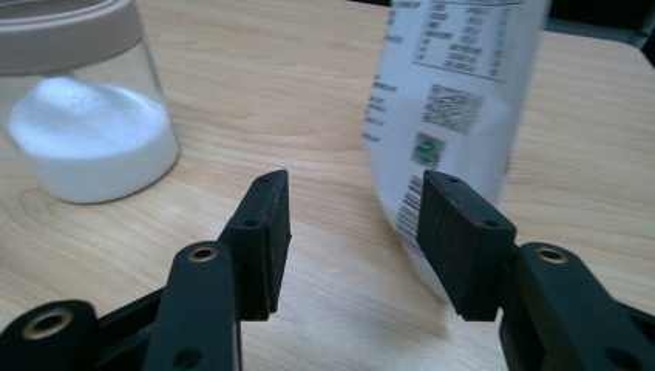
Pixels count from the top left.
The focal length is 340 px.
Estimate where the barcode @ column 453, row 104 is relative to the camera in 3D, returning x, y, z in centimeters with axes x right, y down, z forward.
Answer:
(4.7, -3.0, 12.4)
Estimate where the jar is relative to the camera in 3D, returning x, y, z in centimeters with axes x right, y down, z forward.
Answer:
(-11.1, -3.0, 15.3)
